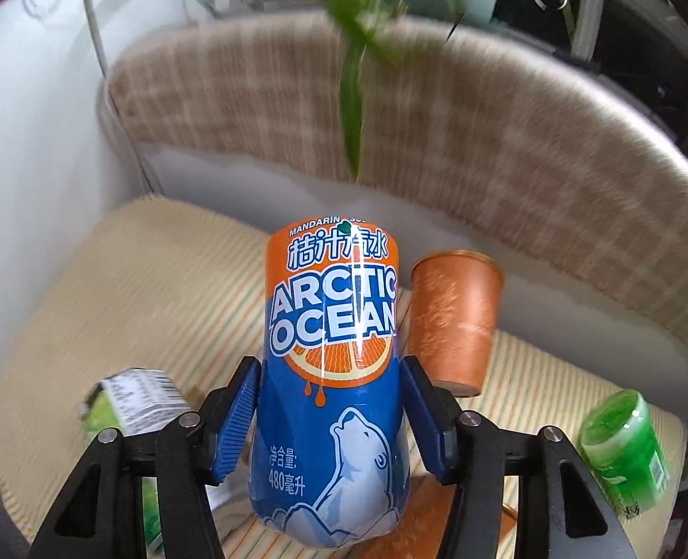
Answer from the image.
Prompt: Please identify which of the Arctic Ocean cup at 333,374 and the orange paper cup at 453,319 is nearest the camera.
Response: the Arctic Ocean cup

Prompt: How far does the camera sit from the surface at 169,325?
Response: 216 millimetres

Prompt: Depth check: is the surface at 354,423 in front of the surface at 312,253 from the camera's point of view? Answer yes or no.
Response: yes

Prompt: How far back from the lens is the surface at 381,108?
Response: 168 millimetres

Prompt: Compute the depth of the surface at 387,152 in camera coordinates.
Response: 193 millimetres

